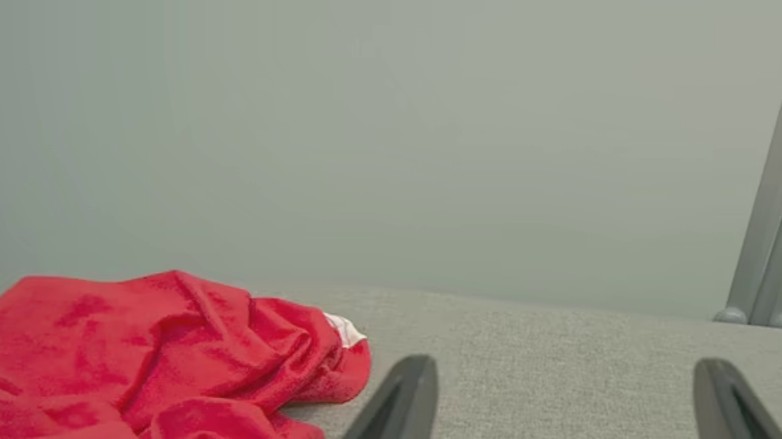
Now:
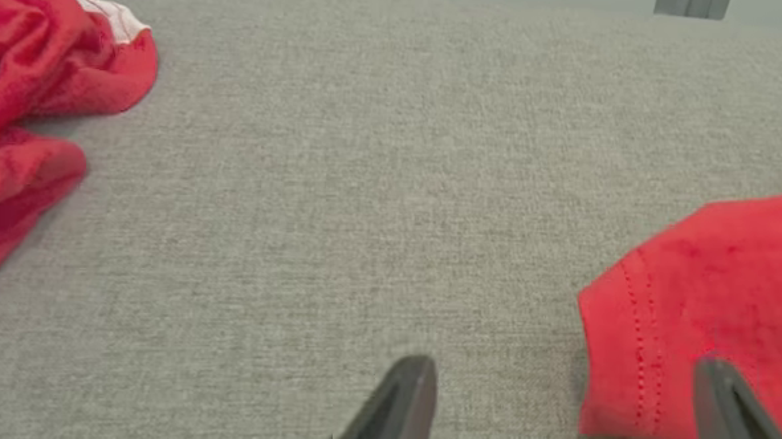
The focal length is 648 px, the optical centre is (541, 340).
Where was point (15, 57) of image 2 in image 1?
[290, 365]
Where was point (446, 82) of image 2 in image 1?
[577, 387]
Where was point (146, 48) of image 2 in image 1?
[363, 353]
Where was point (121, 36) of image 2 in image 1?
[344, 342]
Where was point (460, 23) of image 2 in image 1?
[584, 336]
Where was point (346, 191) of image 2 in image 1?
out of view
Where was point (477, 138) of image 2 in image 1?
[604, 434]
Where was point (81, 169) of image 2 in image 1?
out of view
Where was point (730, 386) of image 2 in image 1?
on the gripper
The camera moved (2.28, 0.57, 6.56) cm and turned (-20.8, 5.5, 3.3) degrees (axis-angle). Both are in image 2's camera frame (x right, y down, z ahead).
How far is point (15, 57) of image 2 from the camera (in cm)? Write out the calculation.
In image 1: (290, 365)
Lens distortion: too large to triangulate
Estimated depth ≈ 19.4 cm
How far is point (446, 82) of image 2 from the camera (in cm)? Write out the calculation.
In image 1: (577, 387)
Lens distortion: small
With the camera's turn undone = (577, 387) rotated by (20.8, -5.5, -3.3) degrees = (510, 146)
Shift in x = 510 − 446 = 64 px
Pixels from centre = 510 − 541 = -31 px
Depth = (focal length × move right − pixels from centre × move ahead) ÷ shift = (648 × 2.28 − (-31) × 6.56) ÷ 64 = (1477.44 − (-203.36)) ÷ 64 = 1680.8 ÷ 64 = 26.3 cm
